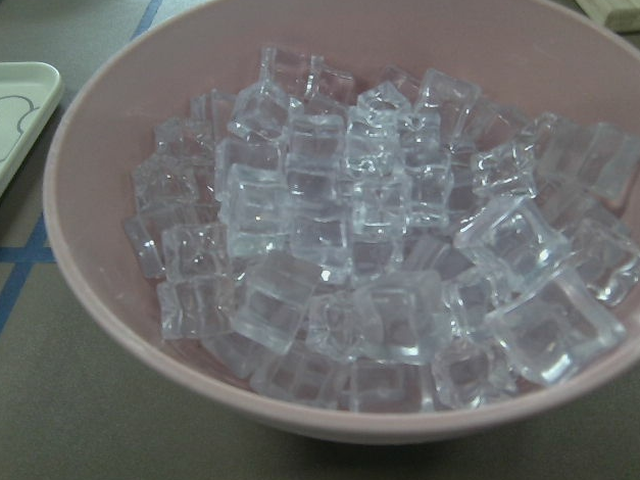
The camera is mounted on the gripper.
| closer one (the point at <228, 182>, the point at <257, 373>) | point at <257, 373> |
| sensor-to-point at <206, 350> distance (mm) | 148 |
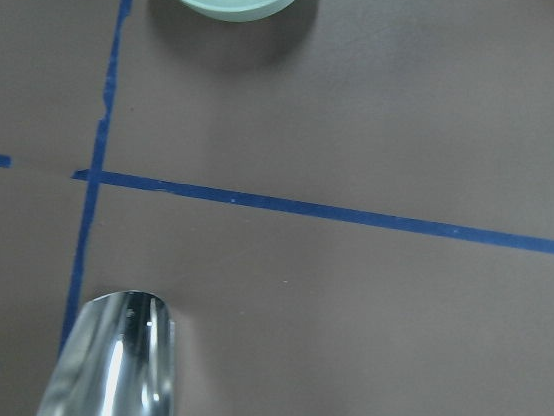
| sensor-to-point at <458, 192> distance (mm) | 346 |
